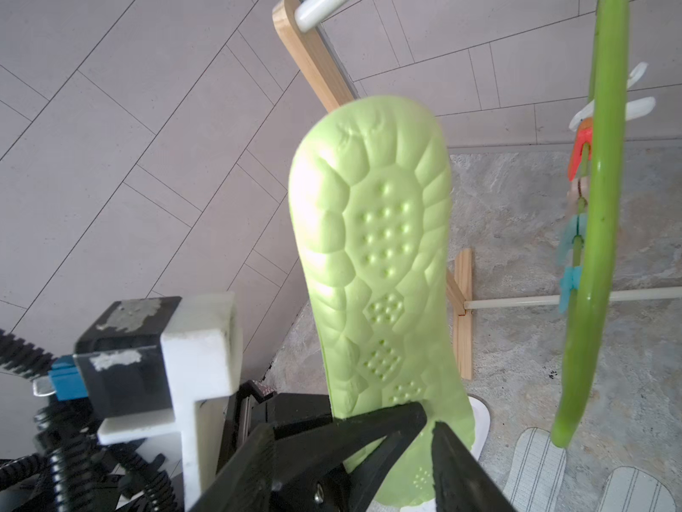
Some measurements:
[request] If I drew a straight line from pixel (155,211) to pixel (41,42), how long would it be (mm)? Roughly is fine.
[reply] roughly 253 millimeters
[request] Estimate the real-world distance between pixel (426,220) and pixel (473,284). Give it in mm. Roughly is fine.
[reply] roughly 459 millimeters
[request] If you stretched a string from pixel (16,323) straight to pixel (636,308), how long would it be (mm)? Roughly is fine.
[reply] roughly 918 millimeters
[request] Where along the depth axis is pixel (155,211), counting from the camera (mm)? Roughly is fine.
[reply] roughly 559 millimeters
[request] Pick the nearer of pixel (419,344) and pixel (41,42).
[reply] pixel (419,344)
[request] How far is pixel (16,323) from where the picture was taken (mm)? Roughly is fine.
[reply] roughly 462 millimeters
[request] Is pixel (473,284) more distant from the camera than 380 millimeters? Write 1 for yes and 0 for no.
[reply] 1
